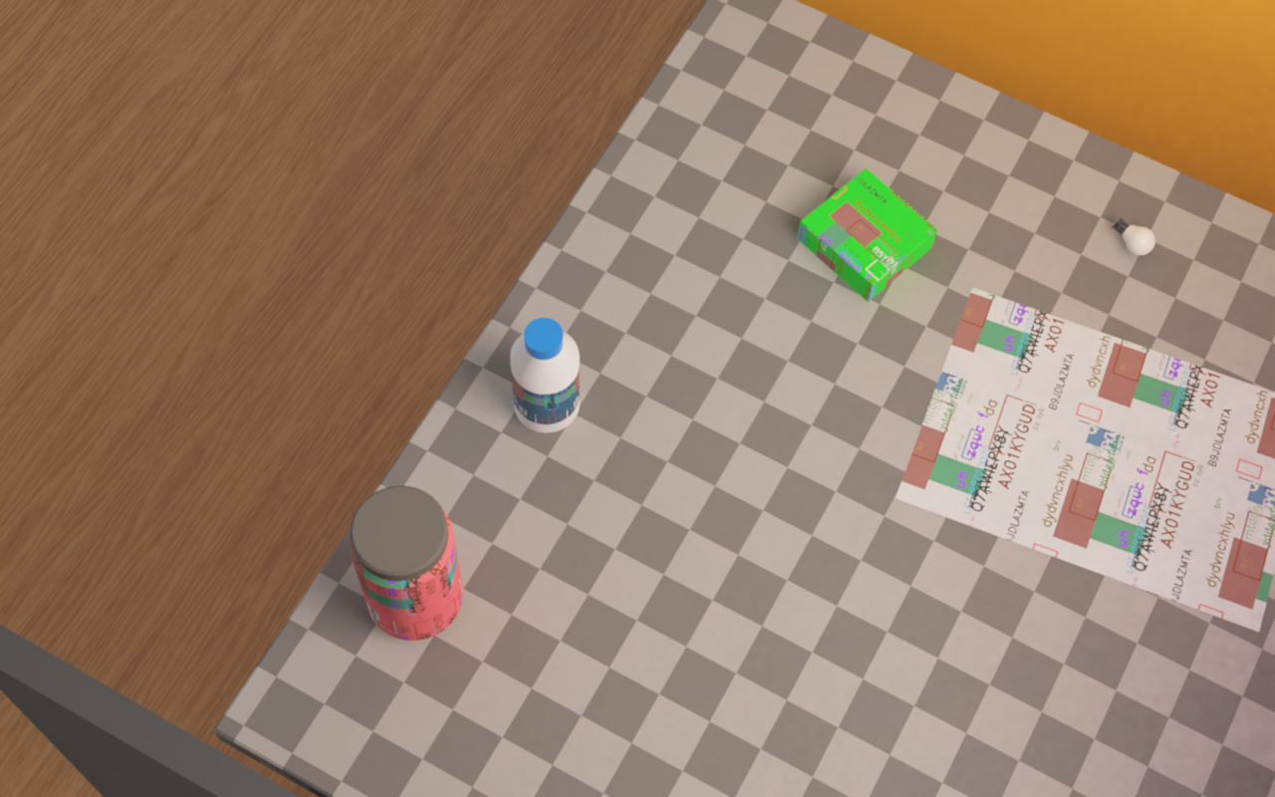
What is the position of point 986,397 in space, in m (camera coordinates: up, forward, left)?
(0.001, 1.496, -0.287)

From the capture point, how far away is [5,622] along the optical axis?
230.7cm

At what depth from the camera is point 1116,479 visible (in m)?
1.465

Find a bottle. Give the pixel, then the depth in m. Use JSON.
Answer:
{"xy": [545, 377], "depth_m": 1.395}

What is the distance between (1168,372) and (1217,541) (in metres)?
0.152

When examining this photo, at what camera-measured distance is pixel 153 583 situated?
7.659 ft

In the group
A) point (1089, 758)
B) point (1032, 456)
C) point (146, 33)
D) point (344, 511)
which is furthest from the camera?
point (146, 33)

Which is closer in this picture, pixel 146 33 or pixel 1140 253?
pixel 1140 253

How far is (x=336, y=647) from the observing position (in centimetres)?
138.8

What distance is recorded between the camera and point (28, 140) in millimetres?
2631

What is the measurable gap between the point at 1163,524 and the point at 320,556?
1.234 metres

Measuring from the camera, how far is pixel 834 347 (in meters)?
1.514

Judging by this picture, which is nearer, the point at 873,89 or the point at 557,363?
the point at 557,363

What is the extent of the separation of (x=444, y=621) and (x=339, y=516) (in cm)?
103.5

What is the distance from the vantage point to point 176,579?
233.8cm

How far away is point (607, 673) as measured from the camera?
138.3cm

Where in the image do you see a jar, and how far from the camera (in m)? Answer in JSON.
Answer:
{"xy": [406, 562], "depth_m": 1.272}

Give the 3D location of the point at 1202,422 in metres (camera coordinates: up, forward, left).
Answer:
(-0.020, 1.490, -0.463)

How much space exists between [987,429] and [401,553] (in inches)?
19.81
